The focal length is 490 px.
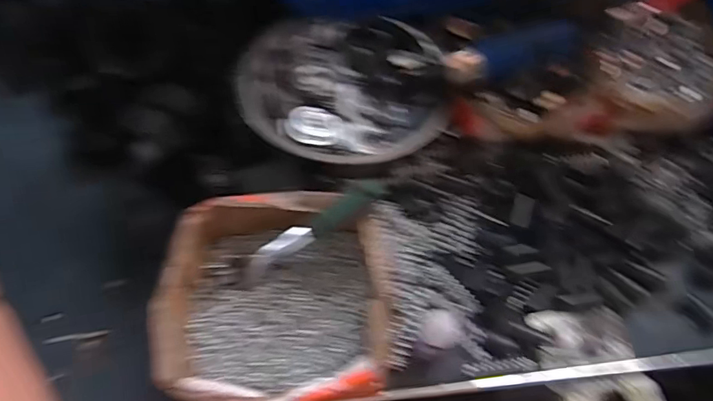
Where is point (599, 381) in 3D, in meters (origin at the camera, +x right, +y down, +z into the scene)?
(0.184, 0.138, 0.360)

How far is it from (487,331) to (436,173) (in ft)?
0.480

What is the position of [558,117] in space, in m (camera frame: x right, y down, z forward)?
(0.188, -0.077, 0.448)

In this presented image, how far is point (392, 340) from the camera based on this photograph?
15.57 inches

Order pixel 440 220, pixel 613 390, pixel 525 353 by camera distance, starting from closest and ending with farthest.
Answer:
pixel 613 390 → pixel 525 353 → pixel 440 220

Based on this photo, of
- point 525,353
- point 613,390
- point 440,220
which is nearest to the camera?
point 613,390

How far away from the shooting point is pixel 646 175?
18.25 inches

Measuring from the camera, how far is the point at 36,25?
0.493 metres

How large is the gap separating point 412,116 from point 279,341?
0.224 m

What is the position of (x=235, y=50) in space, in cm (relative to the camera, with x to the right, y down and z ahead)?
(-10.8, -13.6, 45.5)

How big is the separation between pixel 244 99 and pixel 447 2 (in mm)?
211

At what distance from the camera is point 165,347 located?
13.03 inches

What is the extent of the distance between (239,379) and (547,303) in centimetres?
26.0

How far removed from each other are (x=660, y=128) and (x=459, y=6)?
23.0 centimetres

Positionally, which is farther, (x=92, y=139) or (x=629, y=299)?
(x=92, y=139)

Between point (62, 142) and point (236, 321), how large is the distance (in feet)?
0.854

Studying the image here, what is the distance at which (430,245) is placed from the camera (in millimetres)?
427

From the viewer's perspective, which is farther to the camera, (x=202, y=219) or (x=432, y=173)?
(x=432, y=173)

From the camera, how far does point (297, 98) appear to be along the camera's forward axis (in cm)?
48.1

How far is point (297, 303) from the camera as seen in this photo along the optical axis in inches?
16.11

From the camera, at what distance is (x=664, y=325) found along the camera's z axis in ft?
1.316

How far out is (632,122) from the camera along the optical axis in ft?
1.528

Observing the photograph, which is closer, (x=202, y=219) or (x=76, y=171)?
(x=202, y=219)
